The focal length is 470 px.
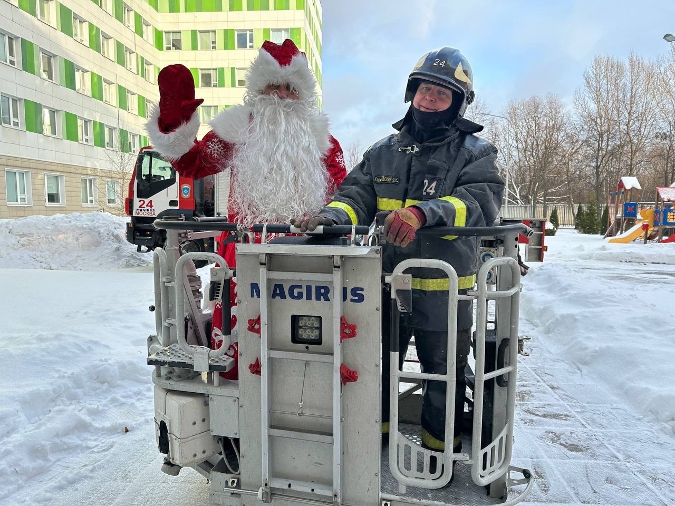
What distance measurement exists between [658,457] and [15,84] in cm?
2408

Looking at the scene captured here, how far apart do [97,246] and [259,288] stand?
12372 mm

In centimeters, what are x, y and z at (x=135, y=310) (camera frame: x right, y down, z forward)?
(-261, 75, 611)

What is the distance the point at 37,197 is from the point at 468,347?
23366 mm

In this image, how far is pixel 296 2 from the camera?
32781mm

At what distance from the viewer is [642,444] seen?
314 centimetres

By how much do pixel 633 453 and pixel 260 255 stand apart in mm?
2822

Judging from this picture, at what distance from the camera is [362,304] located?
1784 millimetres

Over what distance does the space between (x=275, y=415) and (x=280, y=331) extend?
353 millimetres

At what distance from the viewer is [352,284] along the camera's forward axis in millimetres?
1780

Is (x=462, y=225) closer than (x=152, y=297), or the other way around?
(x=462, y=225)

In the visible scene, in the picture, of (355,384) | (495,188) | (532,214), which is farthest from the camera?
(532,214)

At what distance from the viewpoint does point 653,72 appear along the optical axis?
1165 inches

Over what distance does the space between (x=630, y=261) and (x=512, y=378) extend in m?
14.1

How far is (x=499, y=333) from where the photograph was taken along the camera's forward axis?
211 cm

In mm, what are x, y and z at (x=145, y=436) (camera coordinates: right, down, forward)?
(-1285, 1225, 3158)

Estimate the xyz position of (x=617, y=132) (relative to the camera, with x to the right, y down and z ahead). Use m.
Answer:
(18.41, -7.93, 31.09)

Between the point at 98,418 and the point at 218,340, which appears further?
the point at 98,418

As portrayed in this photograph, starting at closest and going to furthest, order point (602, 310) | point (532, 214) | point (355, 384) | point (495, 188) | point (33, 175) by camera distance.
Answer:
point (355, 384), point (495, 188), point (602, 310), point (33, 175), point (532, 214)

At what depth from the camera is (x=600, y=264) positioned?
43.2 feet

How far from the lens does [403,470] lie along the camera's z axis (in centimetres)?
189

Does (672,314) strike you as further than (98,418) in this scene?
Yes

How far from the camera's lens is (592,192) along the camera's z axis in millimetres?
34688
